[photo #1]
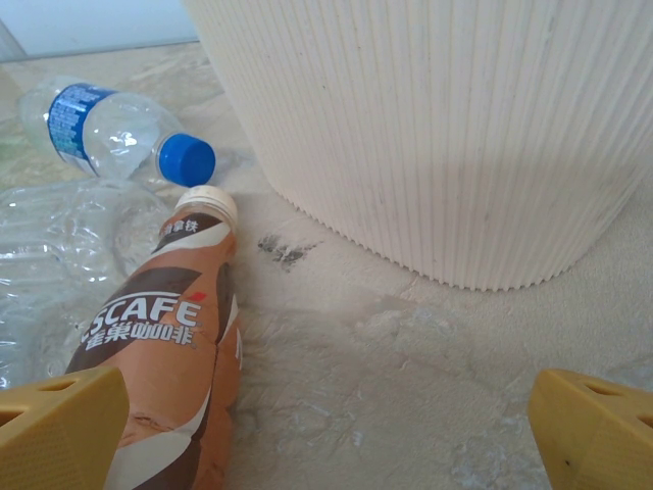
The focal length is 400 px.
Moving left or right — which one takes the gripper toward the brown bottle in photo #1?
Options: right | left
left
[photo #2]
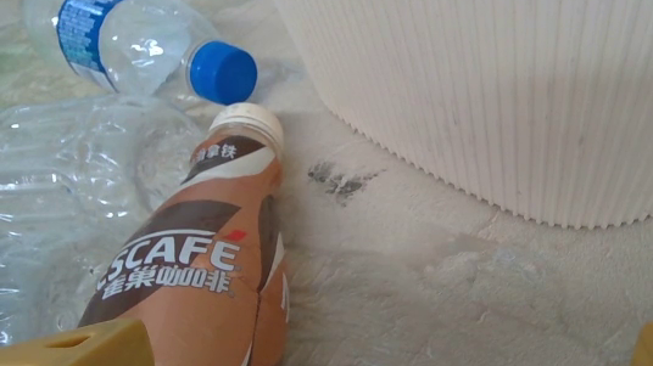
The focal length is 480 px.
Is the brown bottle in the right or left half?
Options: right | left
left
